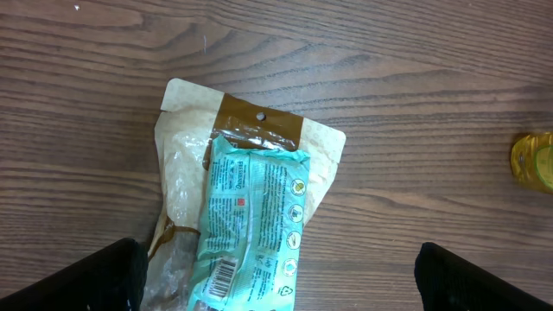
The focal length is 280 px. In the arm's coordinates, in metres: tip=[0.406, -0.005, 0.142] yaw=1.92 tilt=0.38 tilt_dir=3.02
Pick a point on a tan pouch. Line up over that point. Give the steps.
Tan pouch: at (186, 164)
Spot straight below the gripper: (249, 185)
Error right in the image ≈ -0.045 m
Error up in the image ≈ 0.013 m
Image right, in the arm's axes = (cos(yaw), sin(yaw)) = (cos(1.92), sin(1.92)) = (-0.342, 0.940)
Image up, in the arm's axes = (-sin(yaw), cos(yaw)) = (-0.940, -0.342)
Move = error right × image right + error up × image up = -0.045 × (-0.342, 0.940) + 0.013 × (-0.940, -0.342) = (0.003, -0.047) m
Goal = tip + move = (0.406, -0.005) + (0.003, -0.047) = (0.409, -0.052) m
Length of the move = √(0.003² + (-0.047)²) = 0.047 m
Lined up already (within 0.02 m)? 0.047 ≥ 0.02, so no
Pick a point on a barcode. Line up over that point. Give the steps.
Barcode: at (225, 276)
Spot straight below the gripper: (249, 185)
Error right in the image ≈ -0.017 m
Error up in the image ≈ -0.063 m
Image right, in the arm's axes = (cos(yaw), sin(yaw)) = (cos(1.92), sin(1.92)) = (-0.342, 0.940)
Image up, in the arm's axes = (-sin(yaw), cos(yaw)) = (-0.940, -0.342)
Move = error right × image right + error up × image up = -0.017 × (-0.342, 0.940) + (-0.063) × (-0.940, -0.342) = (0.065, 0.006) m
Goal = tip + move = (0.406, -0.005) + (0.065, 0.006) = (0.471, 0.001) m
Length of the move = √(0.065² + 0.006²) = 0.065 m
Lined up already (within 0.02 m)? 0.065 ≥ 0.02, so no
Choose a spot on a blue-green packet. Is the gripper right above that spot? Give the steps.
Blue-green packet: at (251, 217)
Spot straight below the gripper: (249, 185)
Error right in the image ≈ 0.002 m
Error up in the image ≈ -0.023 m
Image right, in the arm's axes = (cos(yaw), sin(yaw)) = (cos(1.92), sin(1.92)) = (-0.342, 0.940)
Image up, in the arm's axes = (-sin(yaw), cos(yaw)) = (-0.940, -0.342)
Move = error right × image right + error up × image up = 0.002 × (-0.342, 0.940) + (-0.023) × (-0.940, -0.342) = (0.021, 0.010) m
Goal = tip + move = (0.406, -0.005) + (0.021, 0.010) = (0.427, 0.005) m
Length of the move = √(0.021² + 0.010²) = 0.023 m
Lined up (within 0.02 m)? 0.023 ≥ 0.02, so no
